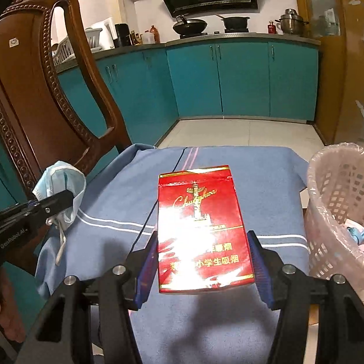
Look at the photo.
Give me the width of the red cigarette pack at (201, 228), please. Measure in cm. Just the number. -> 5.3
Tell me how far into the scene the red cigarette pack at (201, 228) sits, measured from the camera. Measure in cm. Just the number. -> 10.6
